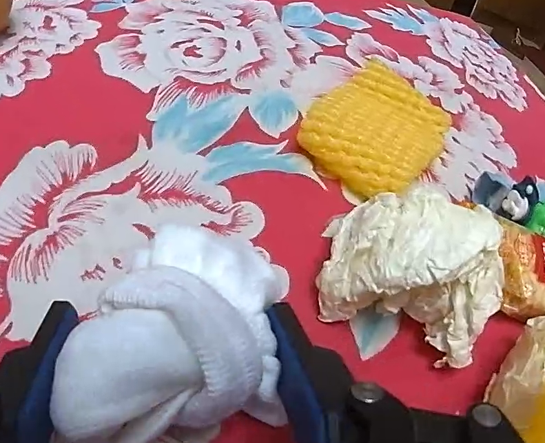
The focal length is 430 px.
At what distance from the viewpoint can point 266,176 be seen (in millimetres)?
173

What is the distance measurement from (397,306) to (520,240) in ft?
0.25

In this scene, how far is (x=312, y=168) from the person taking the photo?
0.597ft

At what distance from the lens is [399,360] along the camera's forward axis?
0.14 meters

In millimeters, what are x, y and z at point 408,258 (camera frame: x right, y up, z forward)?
(41, -11, 121)

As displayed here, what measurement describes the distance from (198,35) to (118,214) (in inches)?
5.38

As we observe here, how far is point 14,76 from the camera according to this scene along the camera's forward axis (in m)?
0.17

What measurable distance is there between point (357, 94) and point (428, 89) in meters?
0.09

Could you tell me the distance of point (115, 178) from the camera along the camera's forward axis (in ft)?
0.50

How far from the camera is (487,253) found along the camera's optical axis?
0.412 feet

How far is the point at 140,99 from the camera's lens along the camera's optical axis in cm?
18.3

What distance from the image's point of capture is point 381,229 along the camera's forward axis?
0.13 m

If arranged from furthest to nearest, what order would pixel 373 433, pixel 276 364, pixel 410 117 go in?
pixel 410 117 → pixel 276 364 → pixel 373 433

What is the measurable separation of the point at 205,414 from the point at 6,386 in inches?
1.69

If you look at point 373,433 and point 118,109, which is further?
point 118,109

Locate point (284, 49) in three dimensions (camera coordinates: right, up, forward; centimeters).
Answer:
(1.0, 10.1, 23.8)

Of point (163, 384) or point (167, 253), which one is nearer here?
point (163, 384)

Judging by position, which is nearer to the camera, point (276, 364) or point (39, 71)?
point (276, 364)

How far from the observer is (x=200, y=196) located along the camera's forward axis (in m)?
0.16

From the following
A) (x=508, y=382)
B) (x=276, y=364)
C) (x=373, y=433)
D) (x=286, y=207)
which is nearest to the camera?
(x=373, y=433)

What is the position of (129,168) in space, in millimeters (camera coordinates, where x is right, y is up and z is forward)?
(-55, 21, 158)

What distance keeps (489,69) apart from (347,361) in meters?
0.30

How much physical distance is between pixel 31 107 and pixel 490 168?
9.60 inches
